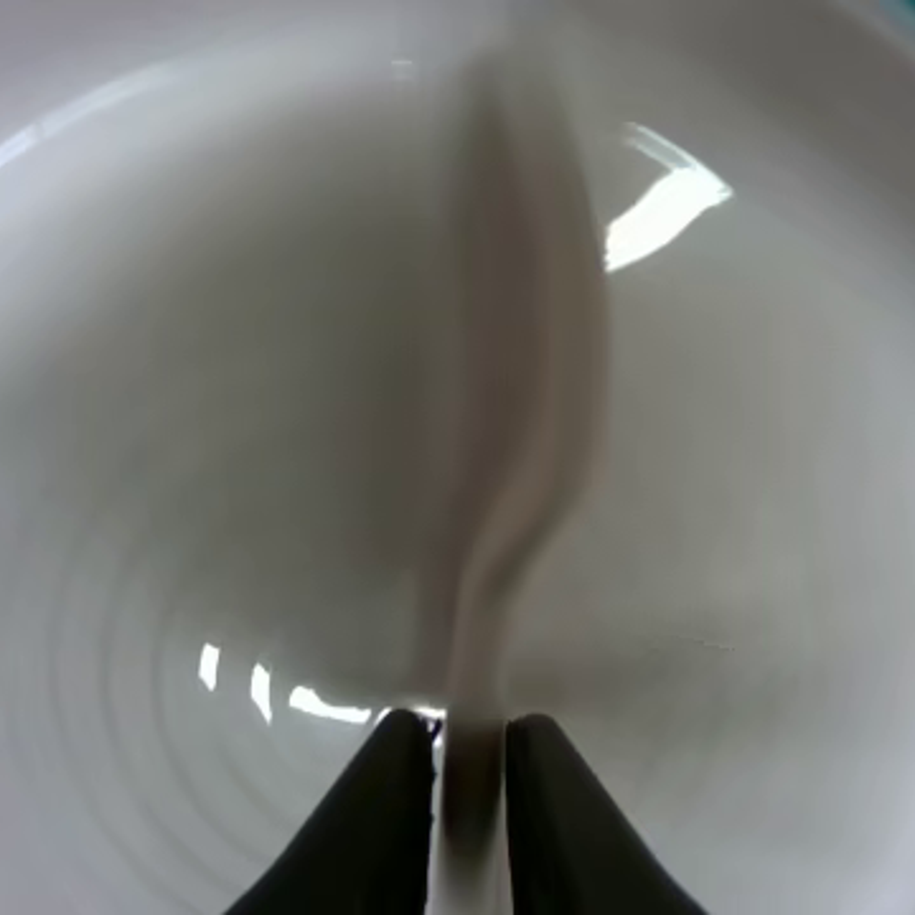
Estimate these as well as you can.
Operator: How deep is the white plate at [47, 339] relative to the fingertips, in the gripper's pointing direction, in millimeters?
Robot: 23 millimeters
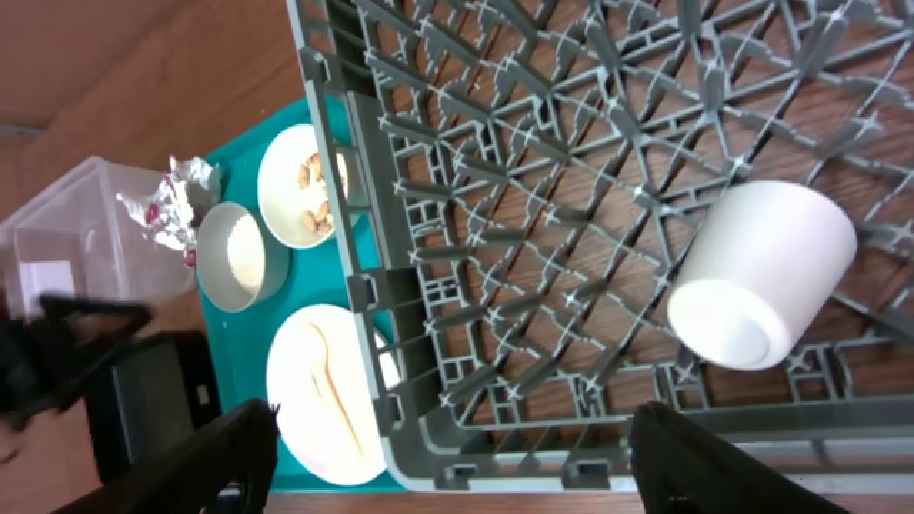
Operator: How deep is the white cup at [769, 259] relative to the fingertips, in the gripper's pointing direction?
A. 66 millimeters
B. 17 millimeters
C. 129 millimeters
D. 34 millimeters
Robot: C
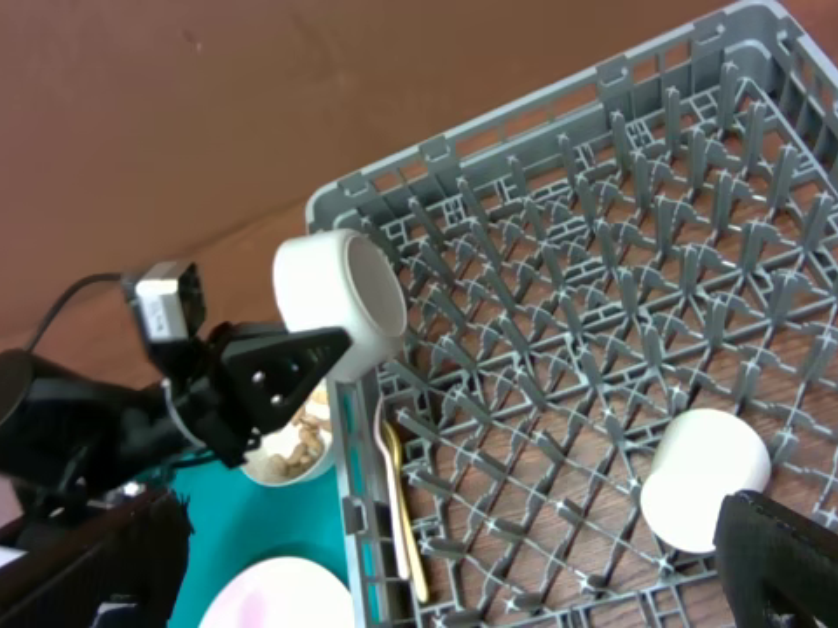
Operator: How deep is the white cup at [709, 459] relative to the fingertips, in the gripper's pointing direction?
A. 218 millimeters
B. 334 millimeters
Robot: A
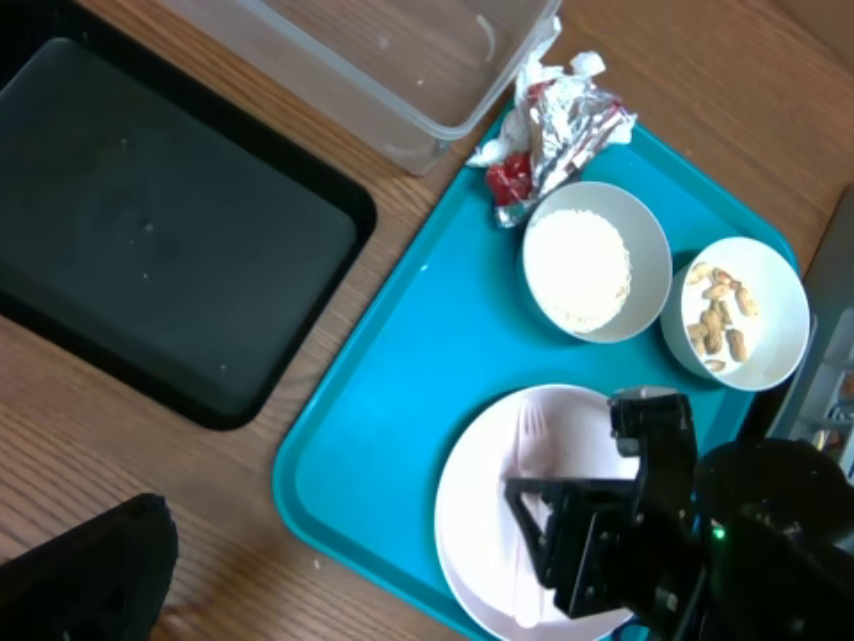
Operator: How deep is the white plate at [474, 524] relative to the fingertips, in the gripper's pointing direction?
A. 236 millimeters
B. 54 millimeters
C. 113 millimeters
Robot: A
